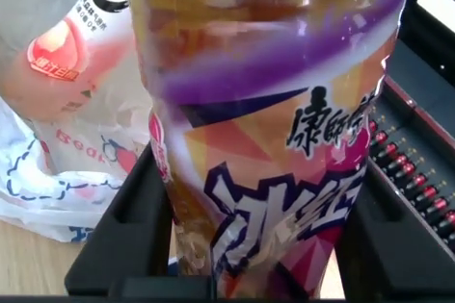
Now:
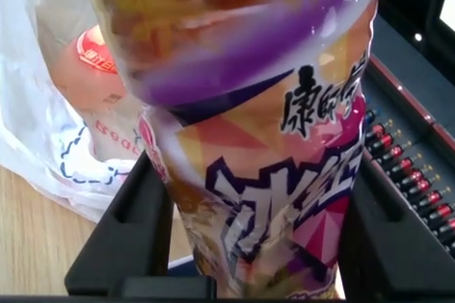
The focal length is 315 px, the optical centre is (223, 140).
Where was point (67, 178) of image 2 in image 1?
[15, 196]
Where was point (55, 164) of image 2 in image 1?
[0, 183]
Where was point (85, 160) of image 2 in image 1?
[34, 175]
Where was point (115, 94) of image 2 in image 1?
[74, 102]
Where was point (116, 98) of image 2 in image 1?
[75, 106]
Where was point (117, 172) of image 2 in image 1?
[69, 186]
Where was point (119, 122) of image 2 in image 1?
[83, 130]
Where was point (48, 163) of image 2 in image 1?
out of view
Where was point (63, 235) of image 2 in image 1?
[15, 256]
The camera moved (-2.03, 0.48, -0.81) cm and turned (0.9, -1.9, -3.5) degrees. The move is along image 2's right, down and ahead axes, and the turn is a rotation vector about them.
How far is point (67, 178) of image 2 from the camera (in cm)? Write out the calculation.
Match in image 1: (15, 196)
Lens distortion: small
Corrected for the turn = (15, 196) rotated by (-0.9, 1.9, 3.5) degrees = (26, 188)
Disparity in x = 26 - 67 = -41 px
Pixels from centre = 26 - 223 = -197 px
Depth = (focal length * move right - pixels from centre * move ahead) / disparity = (315 * (-2.03) - (-197) * (-0.81)) / (-41) = (-639.45 - 159.57) / (-41) = -799.02 / (-41) = 19.5 cm
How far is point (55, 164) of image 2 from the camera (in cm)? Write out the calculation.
Match in image 1: (0, 183)
Lens distortion: small
Corrected for the turn = (0, 183) rotated by (-0.9, 1.9, 3.5) degrees = (13, 174)
Disparity in x = 13 - 55 = -42 px
Pixels from centre = 13 - 223 = -210 px
Depth = (focal length * move right - pixels from centre * move ahead) / disparity = (315 * (-2.03) - (-210) * (-0.81)) / (-42) = (-639.45 - 170.1) / (-42) = -809.55 / (-42) = 19.3 cm
